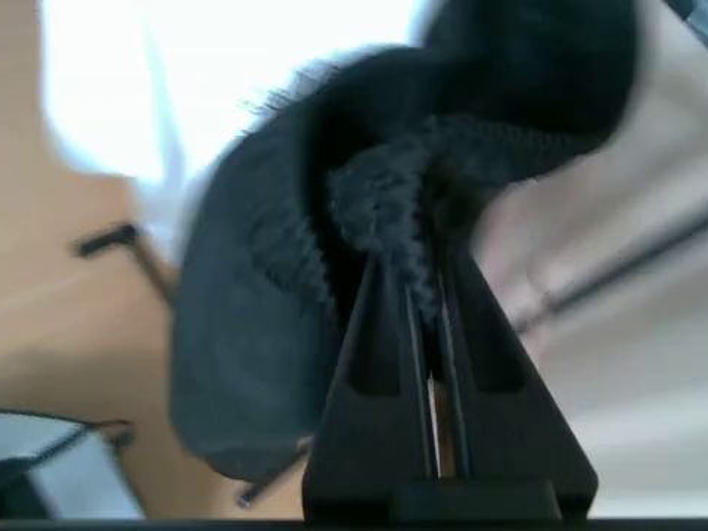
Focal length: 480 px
| pixel 65,121 z-depth (mm) | 556 |
| Euclidean distance pixel 28,350 to pixel 202,115 (mm) | 823 |
| pixel 702,223 z distance from camera (mm) | 305 |
| sensor-to-pixel 152,67 distance (mm) | 532 |
| Euclidean distance pixel 77,31 to pixel 702,223 (mm) | 549 |
